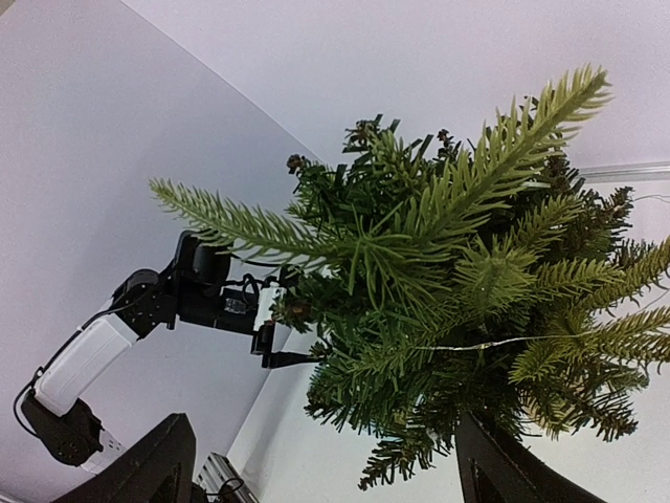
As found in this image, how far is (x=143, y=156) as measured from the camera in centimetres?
64.0

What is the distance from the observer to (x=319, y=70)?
1.893 ft

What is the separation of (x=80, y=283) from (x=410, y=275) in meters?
0.682

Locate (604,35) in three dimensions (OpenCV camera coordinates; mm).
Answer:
(327, -256, 282)

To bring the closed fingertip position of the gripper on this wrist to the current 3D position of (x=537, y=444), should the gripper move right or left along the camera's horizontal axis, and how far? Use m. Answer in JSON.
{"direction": "right", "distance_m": 0.241}

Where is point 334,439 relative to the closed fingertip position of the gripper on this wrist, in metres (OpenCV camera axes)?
(0.012, 0.262, 0.455)

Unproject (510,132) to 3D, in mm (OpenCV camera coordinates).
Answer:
(39, -25, 67)

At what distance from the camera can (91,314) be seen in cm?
58.3

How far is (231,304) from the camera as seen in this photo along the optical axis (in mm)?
441

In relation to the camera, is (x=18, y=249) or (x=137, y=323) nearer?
(x=137, y=323)

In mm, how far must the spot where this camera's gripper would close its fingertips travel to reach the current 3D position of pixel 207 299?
370

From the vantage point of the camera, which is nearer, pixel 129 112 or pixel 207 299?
pixel 207 299

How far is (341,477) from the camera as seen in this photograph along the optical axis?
491 mm

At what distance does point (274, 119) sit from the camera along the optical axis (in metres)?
0.782

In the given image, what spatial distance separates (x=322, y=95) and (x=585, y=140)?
1.531 ft

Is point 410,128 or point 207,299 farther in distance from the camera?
point 410,128

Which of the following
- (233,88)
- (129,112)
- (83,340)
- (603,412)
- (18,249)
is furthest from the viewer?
(233,88)

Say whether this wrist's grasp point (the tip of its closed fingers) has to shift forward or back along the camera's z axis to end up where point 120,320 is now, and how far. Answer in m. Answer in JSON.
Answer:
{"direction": "forward", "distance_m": 0.277}

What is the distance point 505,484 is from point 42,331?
2.447 feet

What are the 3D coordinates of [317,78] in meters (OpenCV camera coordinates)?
(-0.017, -0.313, 0.598)

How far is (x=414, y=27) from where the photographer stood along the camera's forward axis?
0.421m

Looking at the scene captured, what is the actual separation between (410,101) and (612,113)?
324 mm

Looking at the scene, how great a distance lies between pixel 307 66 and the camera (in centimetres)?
58.1

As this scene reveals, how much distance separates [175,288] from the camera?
41.0cm

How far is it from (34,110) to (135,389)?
1.942 ft

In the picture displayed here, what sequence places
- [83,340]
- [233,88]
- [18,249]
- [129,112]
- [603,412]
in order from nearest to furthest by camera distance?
[603,412] → [83,340] → [18,249] → [129,112] → [233,88]

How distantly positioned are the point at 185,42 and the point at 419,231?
0.761 m
